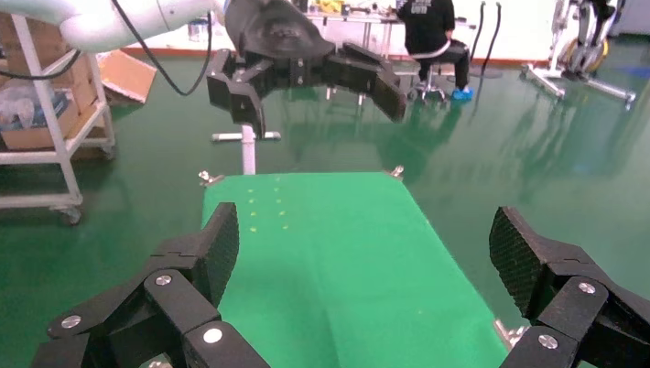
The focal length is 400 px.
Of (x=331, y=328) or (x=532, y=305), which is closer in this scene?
(x=532, y=305)

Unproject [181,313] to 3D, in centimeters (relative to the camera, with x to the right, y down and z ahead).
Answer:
(-3.2, 2.9, 9.0)

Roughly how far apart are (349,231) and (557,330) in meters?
0.93

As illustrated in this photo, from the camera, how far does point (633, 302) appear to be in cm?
9.2

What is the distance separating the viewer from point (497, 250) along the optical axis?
0.464 ft

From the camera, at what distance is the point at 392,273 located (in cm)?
87.2

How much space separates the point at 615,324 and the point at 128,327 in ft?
0.38

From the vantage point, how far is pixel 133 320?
0.10 m

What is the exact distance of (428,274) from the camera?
2.838 ft

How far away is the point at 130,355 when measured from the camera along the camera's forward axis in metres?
0.10

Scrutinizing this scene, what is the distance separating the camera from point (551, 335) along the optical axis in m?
0.08

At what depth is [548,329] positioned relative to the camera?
81mm

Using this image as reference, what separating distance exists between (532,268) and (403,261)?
2.668ft

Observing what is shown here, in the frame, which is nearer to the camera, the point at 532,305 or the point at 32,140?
the point at 532,305

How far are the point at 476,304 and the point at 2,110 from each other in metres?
2.10

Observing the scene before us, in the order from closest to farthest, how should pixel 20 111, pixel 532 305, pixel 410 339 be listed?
pixel 532 305, pixel 410 339, pixel 20 111

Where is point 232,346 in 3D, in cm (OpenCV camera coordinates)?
(-1.8, 3.2, 7.9)
